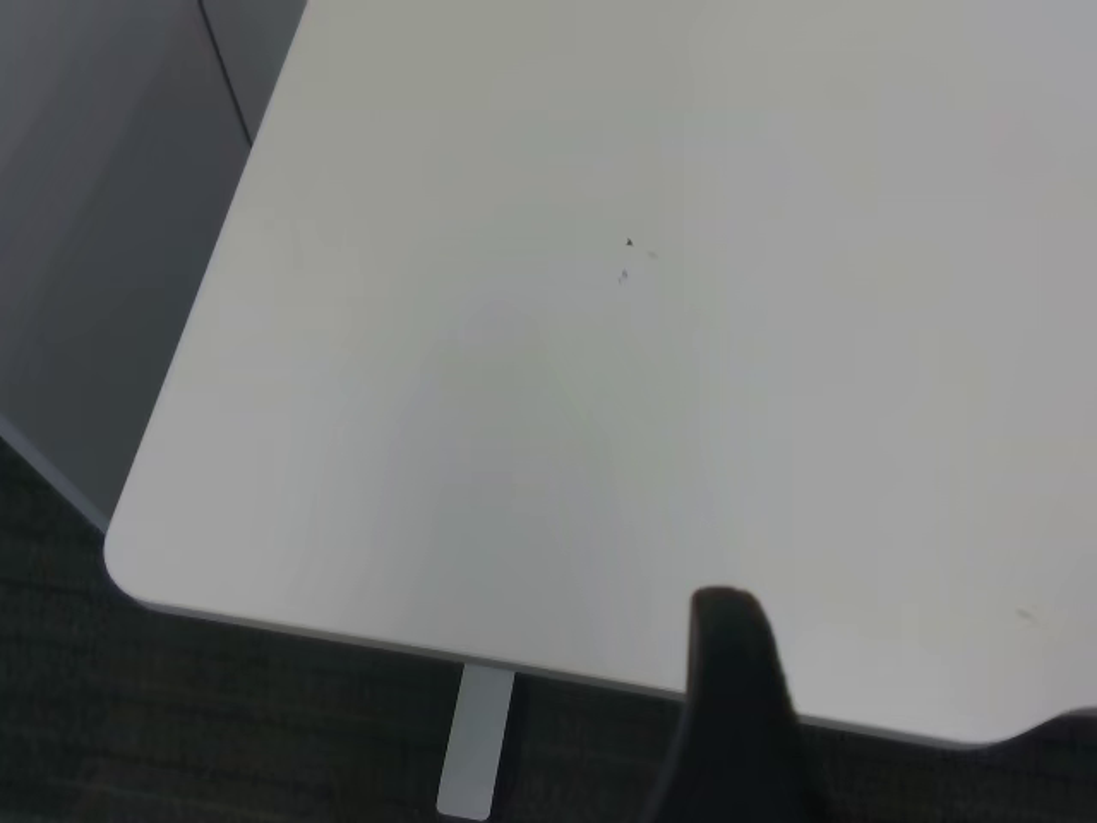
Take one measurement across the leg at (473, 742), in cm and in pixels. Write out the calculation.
True size ≈ 6.2 cm
Opposite edges: (449, 738), (501, 747)
Size in the image = √((501 − 449)² + (747 − 738)²) = 53 px
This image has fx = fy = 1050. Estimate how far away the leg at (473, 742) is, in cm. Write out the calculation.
Depth = focal length × true size ÷ size in the image = 1050 × 6.2 ÷ 53 = 122.8 cm
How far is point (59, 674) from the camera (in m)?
1.284
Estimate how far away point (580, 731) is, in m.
1.244
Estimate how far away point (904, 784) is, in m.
1.230
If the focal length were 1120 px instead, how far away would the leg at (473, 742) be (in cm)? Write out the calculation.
Depth = focal length × true size ÷ size in the image = 1120 × 6.2 ÷ 53 = 131.0 cm
